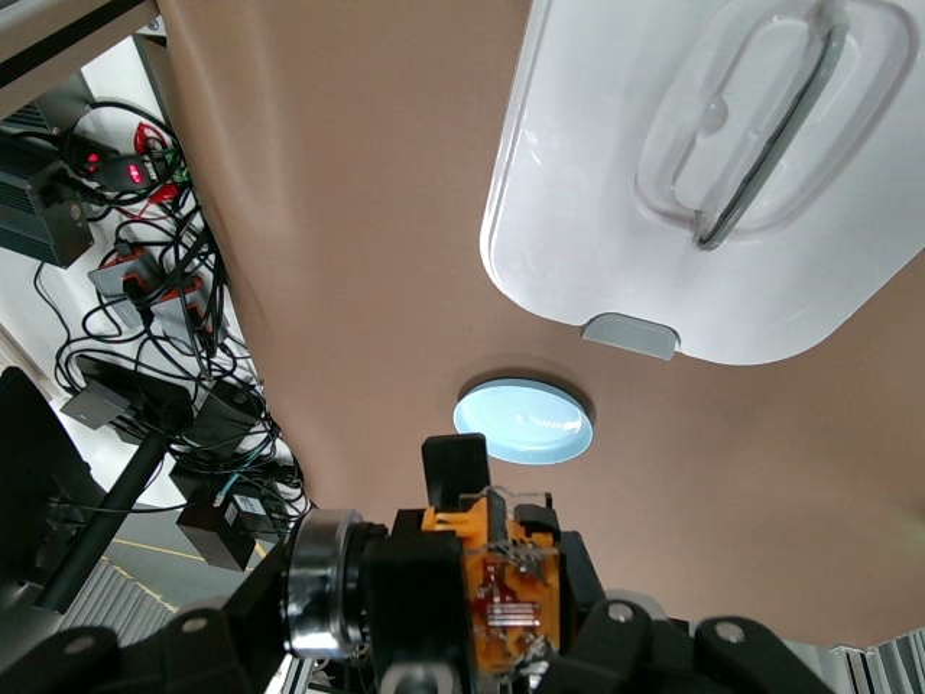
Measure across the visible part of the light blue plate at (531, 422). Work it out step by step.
True size ≈ 18.2 cm
Edges: (454, 422), (590, 422)
Size in pixels = 590 - 454 = 136 px
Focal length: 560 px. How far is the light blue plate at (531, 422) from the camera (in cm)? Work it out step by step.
Distance from the camera = focal length * true size / size in pixels = 560 * 18.2 / 136 = 74.9 cm
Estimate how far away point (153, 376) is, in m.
0.869
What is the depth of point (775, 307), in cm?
34.4
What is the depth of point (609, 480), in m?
0.837
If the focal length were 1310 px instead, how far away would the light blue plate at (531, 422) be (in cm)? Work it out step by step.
Distance from the camera = focal length * true size / size in pixels = 1310 * 18.2 / 136 = 175.3 cm
